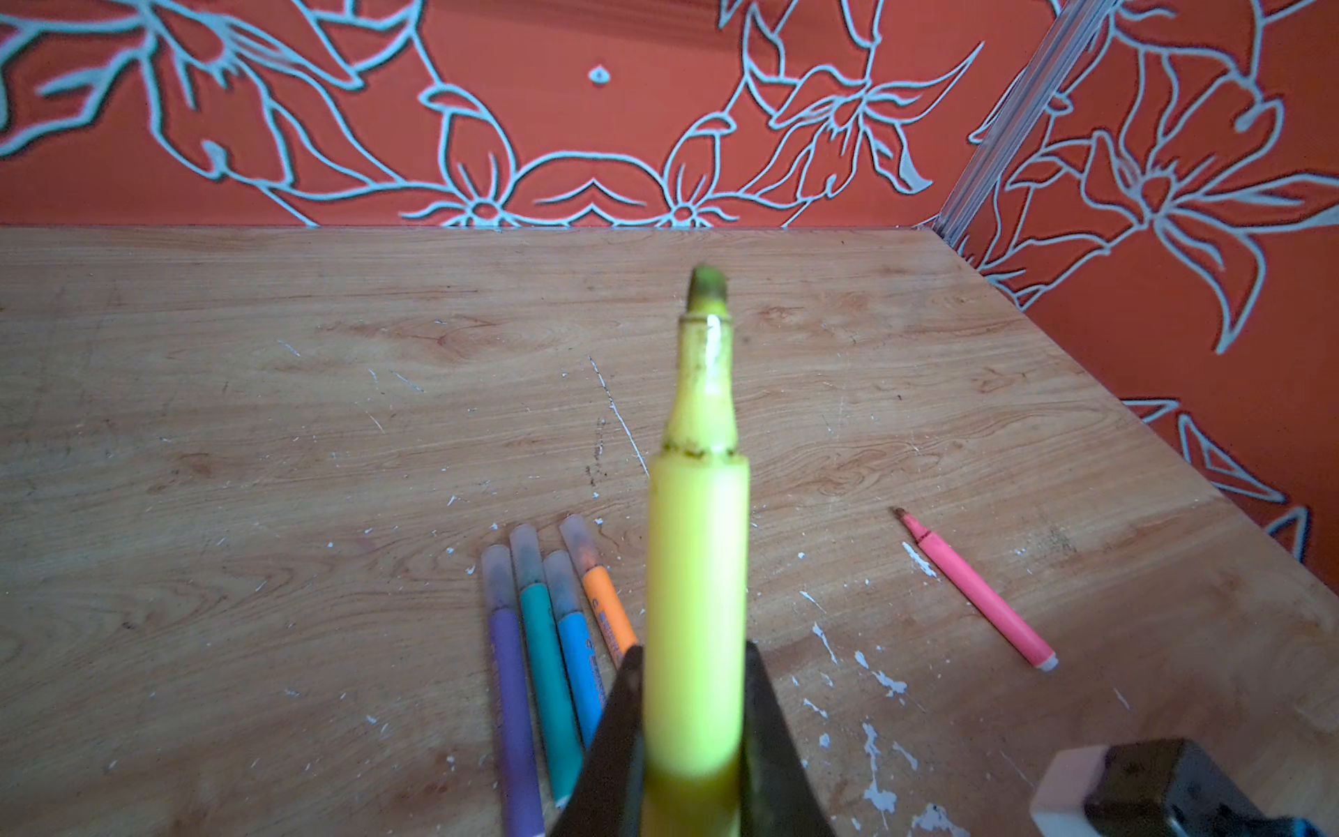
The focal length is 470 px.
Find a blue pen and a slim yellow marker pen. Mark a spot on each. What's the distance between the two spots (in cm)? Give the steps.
Blue pen: pixel (565, 588), depth ≈ 26.7 cm
Slim yellow marker pen: pixel (699, 469), depth ≈ 6.6 cm
Offset in the image plane ≈ 11.3 cm
Depth offset = 26.7 - 6.6 = 20.1 cm
Straight-line distance = √(offset in the image plane² + depth offset²) = √(11.3² + 20.1²) = 23.1 cm
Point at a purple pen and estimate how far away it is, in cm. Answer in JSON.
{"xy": [509, 667], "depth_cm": 23.6}
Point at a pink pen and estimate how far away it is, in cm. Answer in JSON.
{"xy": [983, 597], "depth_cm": 31.9}
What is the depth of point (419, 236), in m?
0.46
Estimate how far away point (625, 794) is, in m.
0.06
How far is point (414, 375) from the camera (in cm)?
35.3
